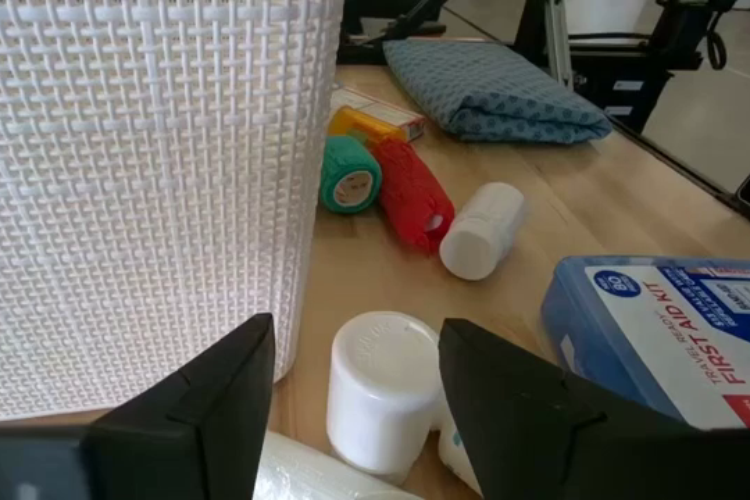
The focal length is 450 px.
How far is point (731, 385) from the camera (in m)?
0.179
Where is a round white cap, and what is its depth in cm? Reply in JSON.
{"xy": [471, 247], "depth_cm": 28.5}
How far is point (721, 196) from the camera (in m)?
0.421
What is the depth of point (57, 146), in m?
0.121
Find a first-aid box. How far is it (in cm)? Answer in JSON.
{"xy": [650, 317], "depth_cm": 20.9}
